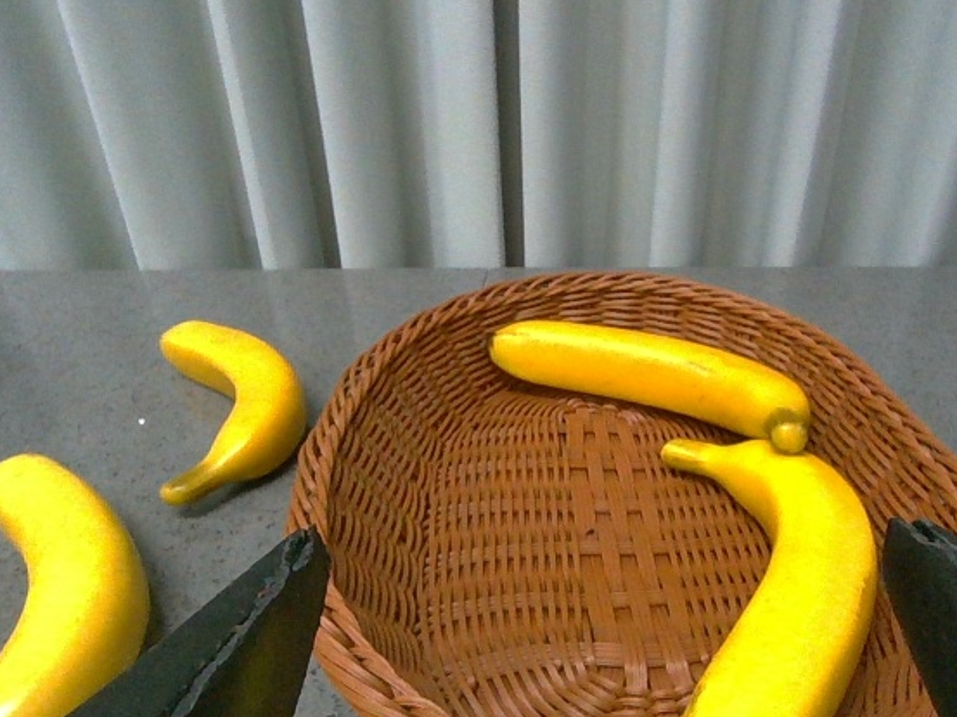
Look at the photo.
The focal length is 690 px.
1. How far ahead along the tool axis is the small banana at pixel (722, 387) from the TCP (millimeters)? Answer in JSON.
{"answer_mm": 226}
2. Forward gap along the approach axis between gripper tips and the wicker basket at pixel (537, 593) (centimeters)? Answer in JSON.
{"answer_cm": 12.7}
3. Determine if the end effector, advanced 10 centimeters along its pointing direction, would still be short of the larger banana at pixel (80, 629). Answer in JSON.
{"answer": false}
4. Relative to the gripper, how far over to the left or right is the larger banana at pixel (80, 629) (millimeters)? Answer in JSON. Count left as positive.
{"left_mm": 161}
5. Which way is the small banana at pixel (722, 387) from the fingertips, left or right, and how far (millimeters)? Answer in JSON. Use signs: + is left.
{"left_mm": -89}
